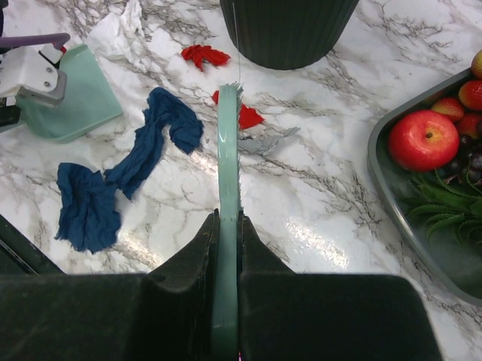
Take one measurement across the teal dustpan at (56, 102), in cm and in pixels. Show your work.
Actual size ≈ 14.3 cm
Edge pixels: (21, 121), (104, 77)
Size in the image = √((104 − 21)² + (121 − 77)²) = 94 px
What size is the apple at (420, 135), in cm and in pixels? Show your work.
Actual size ≈ 7.4 cm
Edge pixels: (412, 113), (433, 169)
Size in the image = √((433 − 412)² + (169 − 113)²) = 60 px
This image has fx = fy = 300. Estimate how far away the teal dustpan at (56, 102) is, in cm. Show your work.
Distance from the camera = focal length × actual size ÷ size in the image = 300 × 14.3 ÷ 94 = 45.6 cm
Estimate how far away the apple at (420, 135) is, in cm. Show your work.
Distance from the camera = focal length × actual size ÷ size in the image = 300 × 7.4 ÷ 60 = 37.0 cm
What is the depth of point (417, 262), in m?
0.391
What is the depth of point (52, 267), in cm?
42.1
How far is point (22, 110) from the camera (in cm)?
45.2
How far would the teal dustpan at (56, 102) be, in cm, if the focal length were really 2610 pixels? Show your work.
Distance from the camera = focal length × actual size ÷ size in the image = 2610 × 14.3 ÷ 94 = 397.1 cm
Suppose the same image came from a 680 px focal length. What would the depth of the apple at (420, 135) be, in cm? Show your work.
Distance from the camera = focal length × actual size ÷ size in the image = 680 × 7.4 ÷ 60 = 83.9 cm
